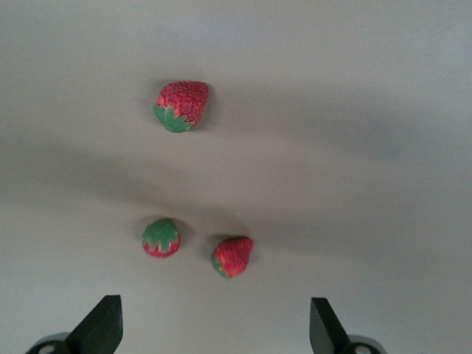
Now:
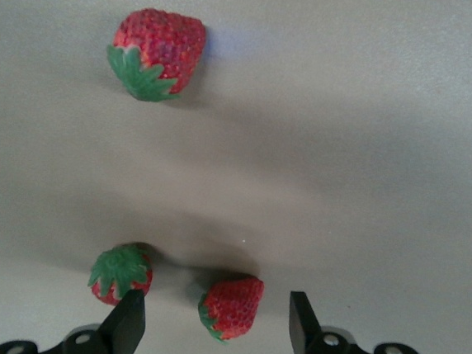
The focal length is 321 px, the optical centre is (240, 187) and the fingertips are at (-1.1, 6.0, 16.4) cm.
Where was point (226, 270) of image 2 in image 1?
[227, 232]
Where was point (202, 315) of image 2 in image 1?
[213, 262]
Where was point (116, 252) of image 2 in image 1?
[158, 224]
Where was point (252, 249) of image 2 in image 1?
[244, 218]
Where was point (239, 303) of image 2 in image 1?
[237, 254]
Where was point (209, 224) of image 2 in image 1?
[215, 204]
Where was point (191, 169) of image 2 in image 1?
[202, 169]
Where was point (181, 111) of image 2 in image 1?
[195, 134]
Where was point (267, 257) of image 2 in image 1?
[255, 222]
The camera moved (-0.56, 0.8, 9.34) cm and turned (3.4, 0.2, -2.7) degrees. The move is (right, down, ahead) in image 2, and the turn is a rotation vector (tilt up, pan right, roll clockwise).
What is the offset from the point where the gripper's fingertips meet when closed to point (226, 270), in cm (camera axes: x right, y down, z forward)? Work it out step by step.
Same point in image 1: (227, 232)
Lens distortion: small
Without the rotation = (227, 232) rotated by (-3.4, -0.2, 2.7) degrees = (223, 251)
Shift in y = 251 − 270 = -19 px
Pixels from centre = 251 − 187 = 64 px
Depth = (focal length × move down − pixels from centre × move ahead) ÷ shift = (321 × 0.8 − 64 × 9.34) ÷ (-19) = (256.8 − 597.76) ÷ (-19) = -340.96 ÷ (-19) = 17.9 cm
Right of the camera = (x − centre x) × depth ÷ focal length = (226 − 240) × 17.9 ÷ 321 = -0.8 cm
Down from the camera = (y − centre y) × depth ÷ focal length = (270 − 187) × 17.9 ÷ 321 = 4.6 cm
Offset = (right, down, depth) − fingertips = (-0.8, 4.6, 17.9) − (-1.1, 6.0, 16.4) = (0.3, -1.4, 1.5) cm
Would closing now pinch that exact spot? no
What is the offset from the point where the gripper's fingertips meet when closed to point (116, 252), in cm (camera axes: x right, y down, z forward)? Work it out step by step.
Same point in image 1: (158, 224)
Lens distortion: small
Without the rotation = (158, 224) rotated by (-3.4, -0.2, 2.7) degrees = (154, 240)
Shift in x = 154 − 116 = 38 px
Pixels from centre = 154 − 240 = -86 px
Depth = (focal length × move right − pixels from centre × move ahead) ÷ shift = (321 × (-0.56) − (-86) × 9.34) ÷ 38 = (-179.76 − (-803.24)) ÷ 38 = 623.48 ÷ 38 = 16.4 cm
Right of the camera = (x − centre x) × depth ÷ focal length = (116 − 240) × 16.4 ÷ 321 = -6.3 cm
Down from the camera = (y − centre y) × depth ÷ focal length = (252 − 187) × 16.4 ÷ 321 = 3.3 cm
Offset = (right, down, depth) − fingertips = (-6.3, 3.3, 16.4) − (-1.1, 6.0, 16.4) = (-5.2, -2.7, 0.0) cm
Would closing now pinch that exact spot? no
